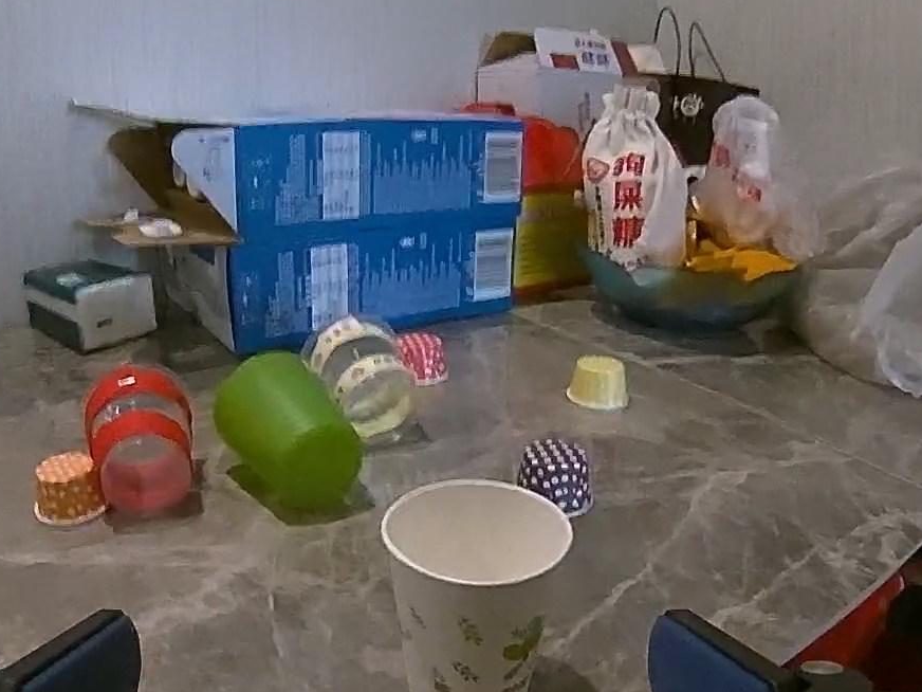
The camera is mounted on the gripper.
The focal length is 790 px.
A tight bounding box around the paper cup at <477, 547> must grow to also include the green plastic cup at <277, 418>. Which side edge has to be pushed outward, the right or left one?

Left.

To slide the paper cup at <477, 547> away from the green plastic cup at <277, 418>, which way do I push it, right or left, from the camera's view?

Right.

